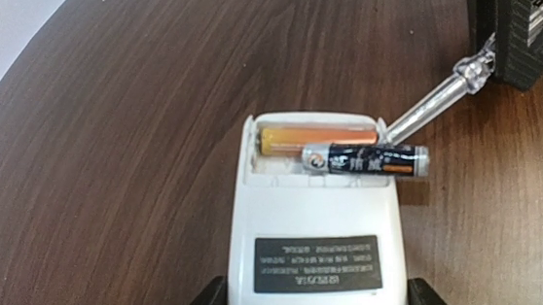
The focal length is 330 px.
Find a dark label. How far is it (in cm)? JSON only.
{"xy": [291, 264], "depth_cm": 8.8}
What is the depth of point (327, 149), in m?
0.112
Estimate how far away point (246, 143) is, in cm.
11.6
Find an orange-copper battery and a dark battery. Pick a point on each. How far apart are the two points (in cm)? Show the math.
Orange-copper battery: at (284, 141), depth ≈ 11.9 cm
Dark battery: at (401, 160), depth ≈ 10.3 cm
Offset in the image plane ≈ 3.9 cm
Depth offset = 11.9 − 10.3 = 1.6 cm
Straight-line distance = √(offset in the image plane² + depth offset²) = √(3.9² + 1.6²) = 4.2 cm
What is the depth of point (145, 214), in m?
0.136
